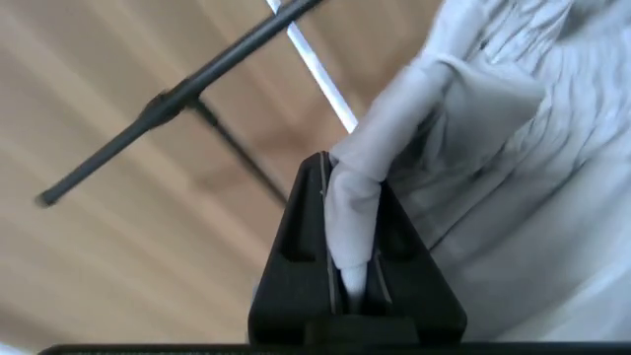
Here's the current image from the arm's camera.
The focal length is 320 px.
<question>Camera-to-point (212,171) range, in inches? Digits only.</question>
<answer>25.9</answer>
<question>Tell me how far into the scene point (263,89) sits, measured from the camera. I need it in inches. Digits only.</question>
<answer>23.1</answer>
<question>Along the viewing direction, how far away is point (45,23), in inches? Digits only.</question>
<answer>19.5</answer>
